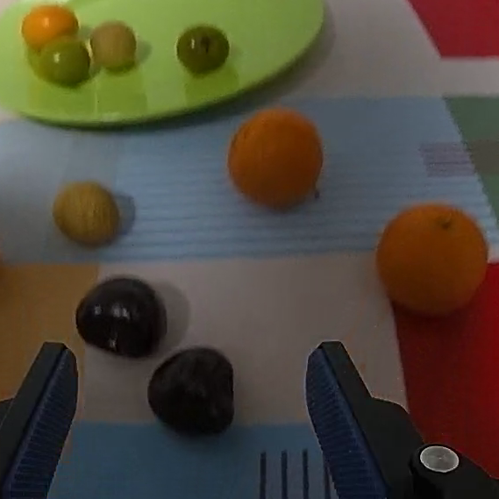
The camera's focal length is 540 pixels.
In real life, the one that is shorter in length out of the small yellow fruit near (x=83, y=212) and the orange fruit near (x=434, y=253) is the small yellow fruit.
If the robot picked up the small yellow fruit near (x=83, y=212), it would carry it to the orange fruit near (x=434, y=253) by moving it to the right in the frame.
